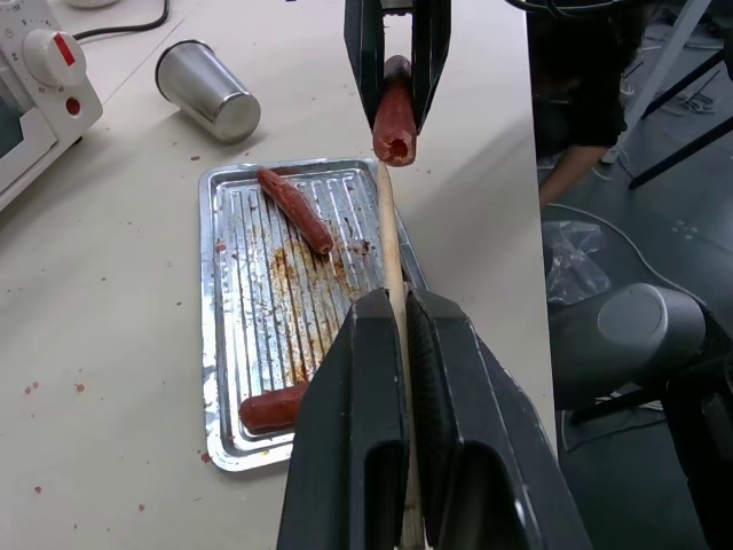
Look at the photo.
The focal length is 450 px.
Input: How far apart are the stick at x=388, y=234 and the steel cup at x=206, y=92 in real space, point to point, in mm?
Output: 302
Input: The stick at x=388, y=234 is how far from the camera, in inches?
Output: 4.7
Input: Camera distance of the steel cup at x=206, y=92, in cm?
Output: 35.7
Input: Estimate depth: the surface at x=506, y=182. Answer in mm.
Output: 361
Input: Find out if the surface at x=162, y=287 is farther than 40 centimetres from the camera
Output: No.
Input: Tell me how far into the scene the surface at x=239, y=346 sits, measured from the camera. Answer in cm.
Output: 25.7
